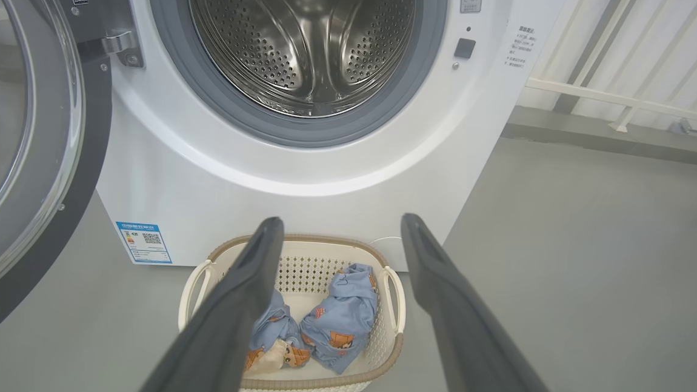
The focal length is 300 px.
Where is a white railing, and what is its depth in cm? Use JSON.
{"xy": [661, 58], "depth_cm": 109.7}
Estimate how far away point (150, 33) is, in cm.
31.4
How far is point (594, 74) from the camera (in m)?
1.178
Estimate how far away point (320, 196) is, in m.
0.464
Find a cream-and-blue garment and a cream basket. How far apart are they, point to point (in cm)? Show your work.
Cream-and-blue garment: pixel (338, 322), depth ≈ 43.5 cm
Cream basket: pixel (316, 255), depth ≈ 51.9 cm
Gap in the image plane ≈ 8.5 cm
Depth gap = 51.9 − 43.5 = 8.4 cm
Straight-line distance = √(gap in the image plane² + depth gap²) = √(8.5² + 8.4²) = 12.0 cm
